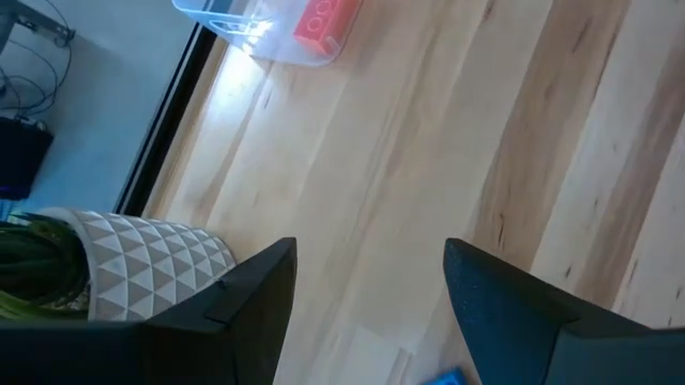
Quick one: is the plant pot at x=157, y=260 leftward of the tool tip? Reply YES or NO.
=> YES
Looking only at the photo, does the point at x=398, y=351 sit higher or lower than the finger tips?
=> lower
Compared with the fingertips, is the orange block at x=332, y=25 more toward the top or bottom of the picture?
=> top
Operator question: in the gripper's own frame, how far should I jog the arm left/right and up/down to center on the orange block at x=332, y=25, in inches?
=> 0.8 in left, 3.5 in up
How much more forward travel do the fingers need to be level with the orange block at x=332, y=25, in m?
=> 0.214 m
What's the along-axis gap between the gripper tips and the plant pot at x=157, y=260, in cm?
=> 10.0 cm
